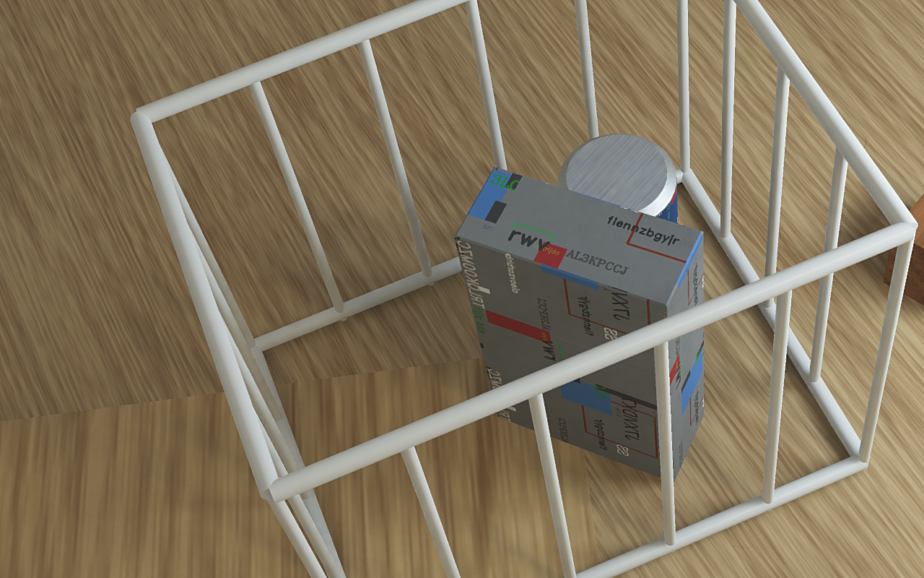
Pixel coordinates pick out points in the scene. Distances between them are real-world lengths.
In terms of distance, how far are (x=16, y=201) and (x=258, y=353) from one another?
0.653 ft

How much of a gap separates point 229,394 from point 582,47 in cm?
25.9

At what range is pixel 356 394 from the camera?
787 millimetres

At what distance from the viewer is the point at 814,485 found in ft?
2.351

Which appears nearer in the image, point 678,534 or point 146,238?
point 678,534

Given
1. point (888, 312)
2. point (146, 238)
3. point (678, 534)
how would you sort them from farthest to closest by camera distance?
point (146, 238), point (678, 534), point (888, 312)

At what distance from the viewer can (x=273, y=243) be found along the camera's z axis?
847 mm

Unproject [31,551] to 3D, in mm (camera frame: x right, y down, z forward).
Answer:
(-217, 132, 763)

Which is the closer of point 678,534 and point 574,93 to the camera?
point 678,534

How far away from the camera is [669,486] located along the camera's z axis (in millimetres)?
656

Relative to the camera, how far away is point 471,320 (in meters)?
0.802

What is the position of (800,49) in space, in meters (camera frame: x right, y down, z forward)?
(0.195, -0.138, 0.871)

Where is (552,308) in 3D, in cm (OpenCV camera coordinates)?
(3.9, 0.8, 64.5)

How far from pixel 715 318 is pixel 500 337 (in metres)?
0.159

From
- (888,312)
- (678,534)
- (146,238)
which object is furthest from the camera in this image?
(146,238)

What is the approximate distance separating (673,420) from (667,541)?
0.201ft

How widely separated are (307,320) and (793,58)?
31.2 cm

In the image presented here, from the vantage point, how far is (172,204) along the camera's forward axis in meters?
0.610

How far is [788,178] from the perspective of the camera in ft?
2.703

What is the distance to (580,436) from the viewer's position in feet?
2.429

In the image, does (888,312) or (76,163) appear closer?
(888,312)

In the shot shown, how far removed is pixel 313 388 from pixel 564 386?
0.507 ft

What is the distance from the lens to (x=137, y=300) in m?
0.838
